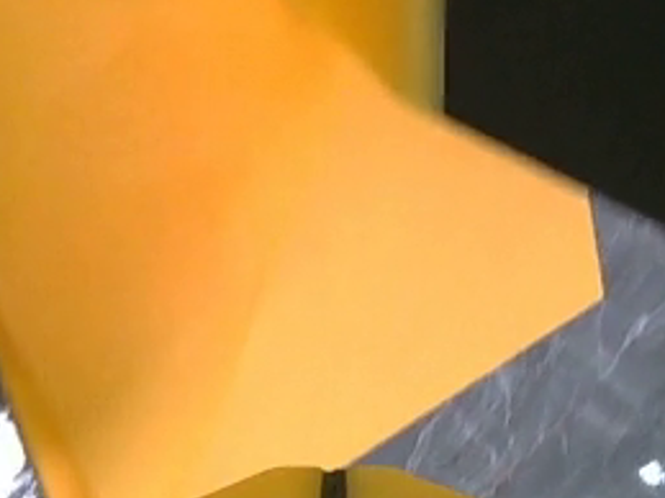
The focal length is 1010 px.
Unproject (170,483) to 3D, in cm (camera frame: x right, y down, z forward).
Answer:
(-2.1, 2.9, 13.1)

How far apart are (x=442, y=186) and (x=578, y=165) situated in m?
0.06

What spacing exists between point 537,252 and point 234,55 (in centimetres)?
6.3

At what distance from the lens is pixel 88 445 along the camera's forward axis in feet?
0.40

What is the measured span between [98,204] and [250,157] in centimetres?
2.1

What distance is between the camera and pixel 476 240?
0.15 meters

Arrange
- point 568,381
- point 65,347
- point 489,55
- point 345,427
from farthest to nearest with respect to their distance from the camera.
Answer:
point 568,381, point 345,427, point 65,347, point 489,55

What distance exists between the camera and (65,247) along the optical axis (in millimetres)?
115

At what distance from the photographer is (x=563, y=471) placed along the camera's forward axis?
0.573 feet

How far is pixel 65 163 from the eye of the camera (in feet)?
0.37

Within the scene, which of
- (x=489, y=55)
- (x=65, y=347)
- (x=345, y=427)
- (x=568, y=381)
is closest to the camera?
(x=489, y=55)

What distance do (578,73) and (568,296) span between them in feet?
0.28

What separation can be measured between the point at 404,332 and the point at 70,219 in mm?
54

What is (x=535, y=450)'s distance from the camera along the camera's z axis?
170 millimetres

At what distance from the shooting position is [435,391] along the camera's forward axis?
15.3 cm

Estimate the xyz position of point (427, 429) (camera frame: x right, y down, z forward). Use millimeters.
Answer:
(14, 27, 154)

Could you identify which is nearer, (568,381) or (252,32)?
(252,32)

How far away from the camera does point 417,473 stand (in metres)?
0.15

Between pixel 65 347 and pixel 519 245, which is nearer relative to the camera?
pixel 65 347

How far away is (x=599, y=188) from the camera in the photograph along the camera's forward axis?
0.289 ft

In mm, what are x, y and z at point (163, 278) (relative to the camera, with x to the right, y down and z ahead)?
(-21, 3, 123)

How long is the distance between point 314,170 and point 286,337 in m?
0.02

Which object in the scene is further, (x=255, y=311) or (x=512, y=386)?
(x=512, y=386)
